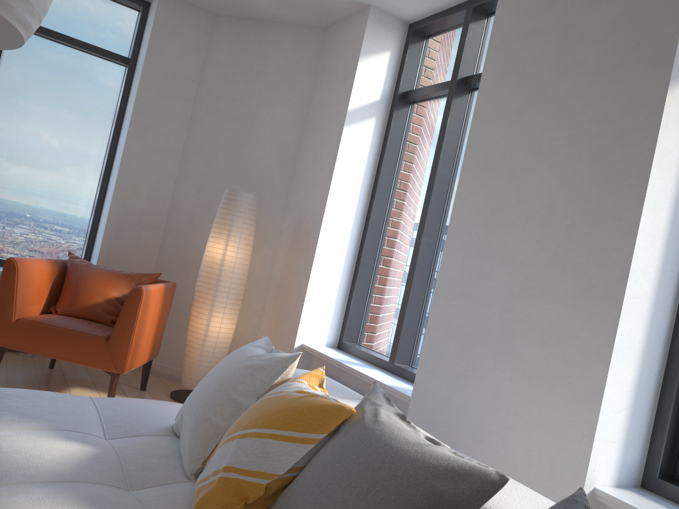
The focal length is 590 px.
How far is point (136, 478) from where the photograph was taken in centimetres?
176

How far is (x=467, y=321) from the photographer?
269cm

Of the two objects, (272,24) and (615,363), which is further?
(272,24)

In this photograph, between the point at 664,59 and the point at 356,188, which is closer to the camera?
the point at 664,59

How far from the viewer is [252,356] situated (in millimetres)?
2021

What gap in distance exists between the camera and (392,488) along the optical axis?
126 cm

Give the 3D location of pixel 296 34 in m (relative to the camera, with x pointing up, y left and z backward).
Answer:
(1.76, 0.34, -4.70)

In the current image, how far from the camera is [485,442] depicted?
2.46 metres

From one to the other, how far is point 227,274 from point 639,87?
9.29 ft

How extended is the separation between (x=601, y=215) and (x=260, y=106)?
3.17m

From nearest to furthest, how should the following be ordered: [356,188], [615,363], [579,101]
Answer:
[615,363] → [579,101] → [356,188]

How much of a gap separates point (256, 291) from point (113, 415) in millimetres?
2412

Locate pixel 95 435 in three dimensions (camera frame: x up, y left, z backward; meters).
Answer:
(-0.63, 0.85, -2.03)

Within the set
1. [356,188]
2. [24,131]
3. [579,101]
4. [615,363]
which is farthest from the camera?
[24,131]

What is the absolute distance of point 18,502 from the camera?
1437 mm

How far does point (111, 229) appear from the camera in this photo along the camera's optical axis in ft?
15.2

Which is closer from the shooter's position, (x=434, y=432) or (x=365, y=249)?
(x=434, y=432)

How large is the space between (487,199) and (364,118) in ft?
5.43

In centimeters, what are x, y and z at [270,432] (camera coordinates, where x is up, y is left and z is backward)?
(-47, 18, -156)

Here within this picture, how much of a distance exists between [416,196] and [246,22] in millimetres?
2151

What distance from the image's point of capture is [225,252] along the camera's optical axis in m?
4.14

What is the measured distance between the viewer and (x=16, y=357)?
434cm

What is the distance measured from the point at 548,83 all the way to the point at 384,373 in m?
1.88
